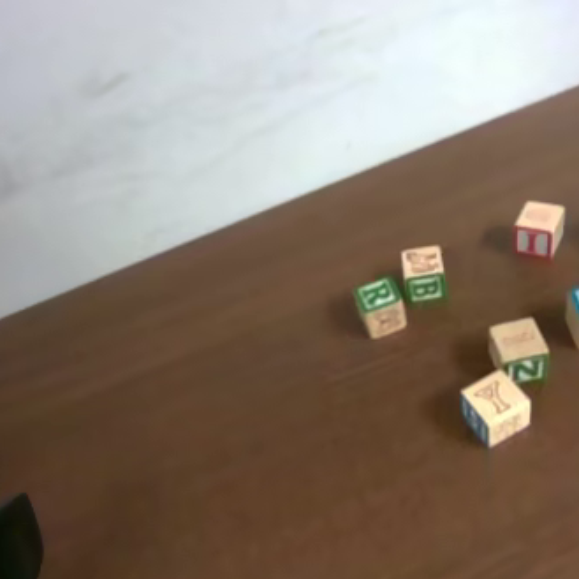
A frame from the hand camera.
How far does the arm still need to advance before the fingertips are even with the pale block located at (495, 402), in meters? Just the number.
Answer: 0.220
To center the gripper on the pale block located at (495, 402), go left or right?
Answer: right
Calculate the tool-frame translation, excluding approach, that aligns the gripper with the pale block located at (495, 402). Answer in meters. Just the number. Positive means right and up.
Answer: (0.106, -0.127)
